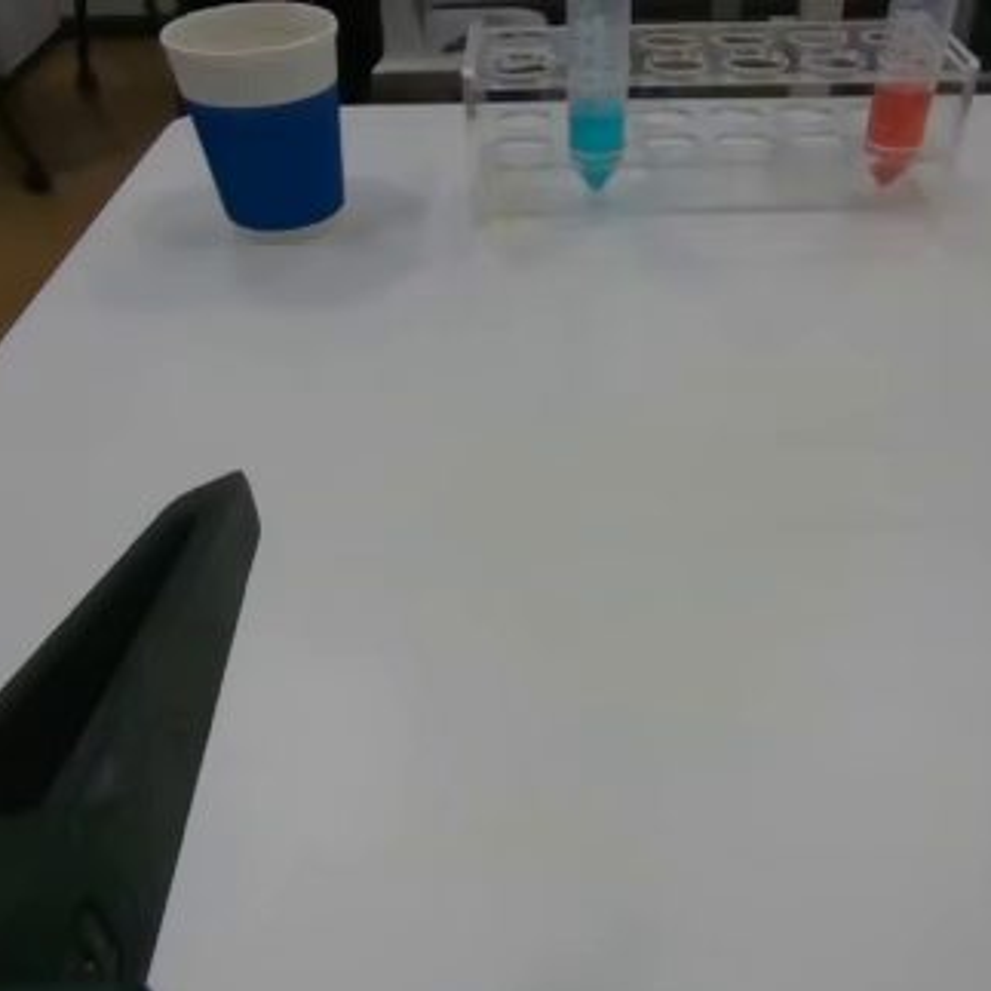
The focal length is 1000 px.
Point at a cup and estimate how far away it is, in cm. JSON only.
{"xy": [250, 50], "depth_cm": 41.4}
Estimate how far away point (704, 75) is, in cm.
50.6
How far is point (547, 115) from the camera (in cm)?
57.2
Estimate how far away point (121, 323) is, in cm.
43.1
